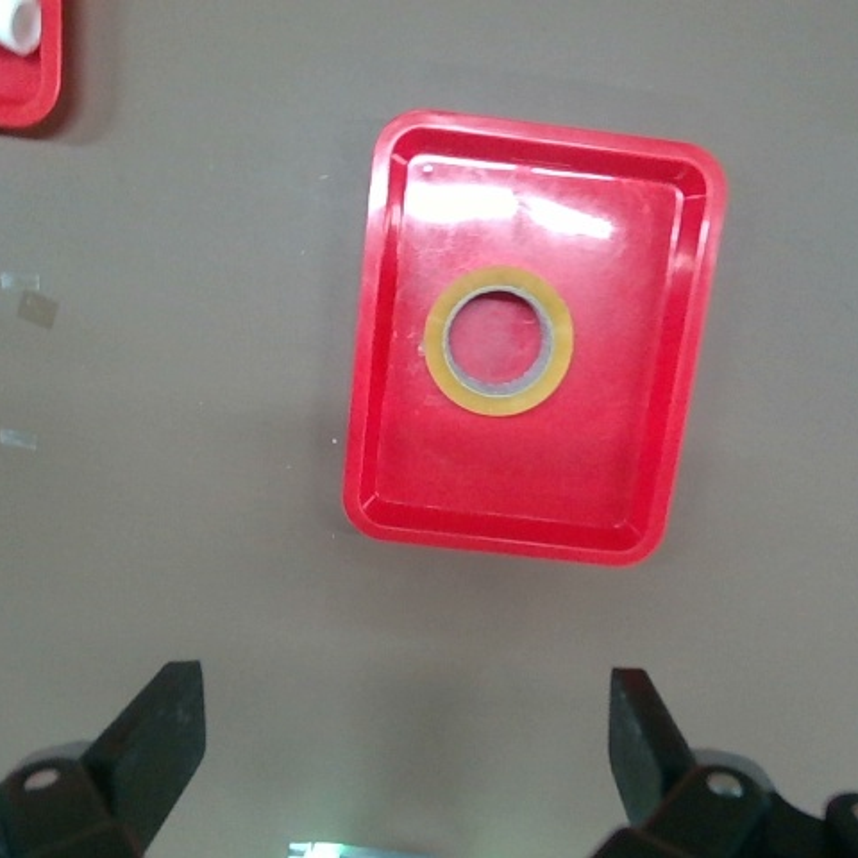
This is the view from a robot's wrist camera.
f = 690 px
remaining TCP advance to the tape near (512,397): 38.9 centimeters
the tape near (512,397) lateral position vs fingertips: 5.6 centimeters right
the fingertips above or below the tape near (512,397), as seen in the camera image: below
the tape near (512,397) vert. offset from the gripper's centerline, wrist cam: 4.2 centimeters up
